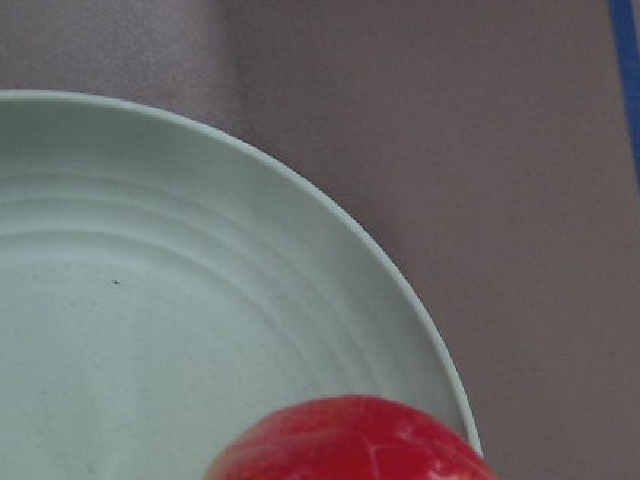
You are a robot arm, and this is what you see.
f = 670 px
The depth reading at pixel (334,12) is 23 cm.
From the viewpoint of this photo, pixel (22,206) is 19 cm away.
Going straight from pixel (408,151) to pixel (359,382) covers 8 cm.
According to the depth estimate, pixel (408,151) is 23 cm from the camera.
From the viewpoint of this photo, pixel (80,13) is 21 cm away.
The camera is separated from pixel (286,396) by 20 cm.
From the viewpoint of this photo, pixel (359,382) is 20 cm away.
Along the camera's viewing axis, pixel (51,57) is 20 cm out.
